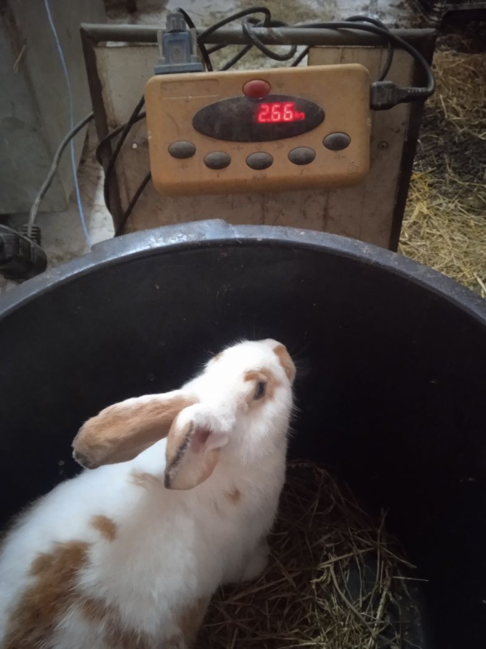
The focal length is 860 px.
(1) Need depth of the beige scale casing from the camera. Measure in cm. No need to be exact. Just the number.
Solution: 81
(2) What's your best estimate of how long the beige scale casing is? Measure in cm. No need to be exact. Just the number.
Solution: 20
(3) Length of the straight line joining the beige scale casing at (281, 171) and the scale display screen at (258, 118)? Measure in cm. No need to be exact. Just the number.
Solution: 5
(4) Please estimate the real-world length of the scale display screen, taking its longest visible dimension. Measure in cm. No need to be exact. Just the number.
Solution: 12
(5) In this picture, how far from the camera is the scale display screen? Measure in cm. No need to be exact. Just the number.
Solution: 80
